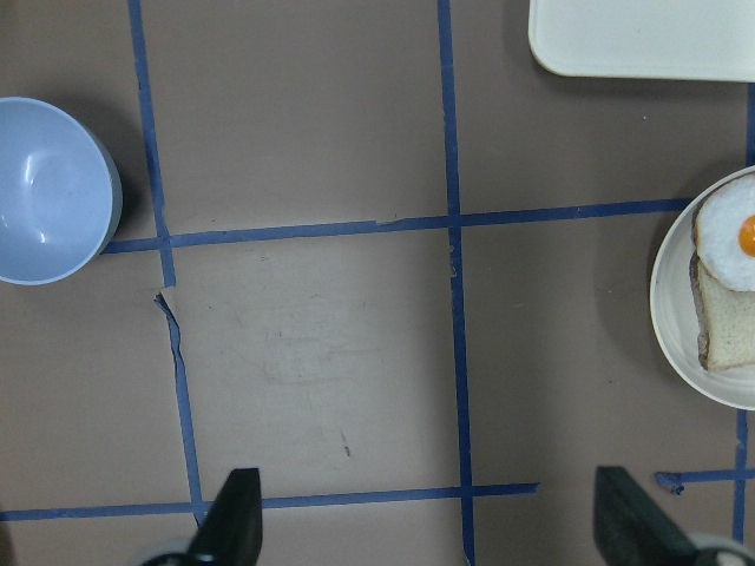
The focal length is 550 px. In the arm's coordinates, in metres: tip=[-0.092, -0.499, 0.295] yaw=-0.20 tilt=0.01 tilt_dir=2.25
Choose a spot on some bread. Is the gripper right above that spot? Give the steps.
Bread: pixel (724, 309)
Spot straight below the gripper: (401, 314)
Error right in the picture: about 0.259 m
Error up in the picture: about 0.001 m
Picture right, in the arm's axes = (cos(yaw), sin(yaw)) = (cos(-0.20), sin(-0.20)) = (0.980, -0.199)
Picture up, in the arm's axes = (-sin(yaw), cos(yaw)) = (0.199, 0.980)
Move = error right * picture right + error up * picture up = 0.259 * (0.980, -0.199) + 0.001 * (0.199, 0.980) = (0.254, -0.051) m
Target = tip + move = (-0.092, -0.499) + (0.254, -0.051) = (0.162, -0.550) m
Distance to move = sqrt(0.254^2 + (-0.051)^2) = 0.259 m
Lined up (within 0.02 m)? 0.259 >= 0.02, so no
